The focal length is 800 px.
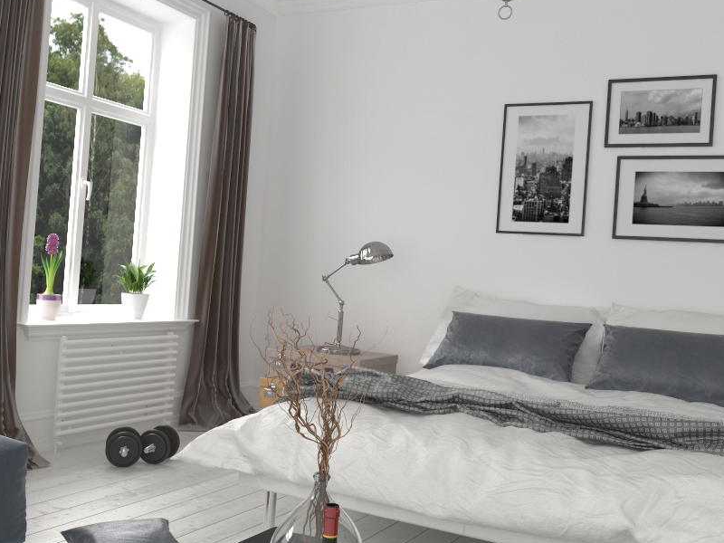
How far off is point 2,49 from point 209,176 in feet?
5.30

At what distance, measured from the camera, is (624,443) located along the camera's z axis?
2.80 m

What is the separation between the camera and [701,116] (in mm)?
4473

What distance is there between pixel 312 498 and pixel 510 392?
2253 mm

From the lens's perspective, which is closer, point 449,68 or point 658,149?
point 658,149

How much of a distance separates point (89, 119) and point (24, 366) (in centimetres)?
155

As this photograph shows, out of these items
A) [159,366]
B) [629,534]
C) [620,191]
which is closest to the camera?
[629,534]

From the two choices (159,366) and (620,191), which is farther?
(159,366)

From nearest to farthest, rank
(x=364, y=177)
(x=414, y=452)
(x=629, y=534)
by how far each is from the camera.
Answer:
(x=629, y=534) → (x=414, y=452) → (x=364, y=177)

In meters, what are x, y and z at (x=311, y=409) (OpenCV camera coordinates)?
(-0.19, 0.53, 3.09)

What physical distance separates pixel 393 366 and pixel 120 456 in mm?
1762

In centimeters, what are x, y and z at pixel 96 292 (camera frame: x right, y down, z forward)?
(-165, 13, 500)

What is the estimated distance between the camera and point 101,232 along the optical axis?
501 cm

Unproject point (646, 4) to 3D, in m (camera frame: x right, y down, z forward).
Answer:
(1.66, -1.56, 4.64)

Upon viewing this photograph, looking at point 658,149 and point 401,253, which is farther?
point 401,253

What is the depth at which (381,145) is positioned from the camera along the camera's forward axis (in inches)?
214

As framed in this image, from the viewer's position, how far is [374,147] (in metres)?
5.46

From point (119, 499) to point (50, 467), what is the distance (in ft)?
2.11

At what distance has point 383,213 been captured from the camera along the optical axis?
541cm

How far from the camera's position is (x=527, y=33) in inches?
196

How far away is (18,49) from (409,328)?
282cm

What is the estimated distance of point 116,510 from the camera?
3.34 m

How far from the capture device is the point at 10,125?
3.90 metres
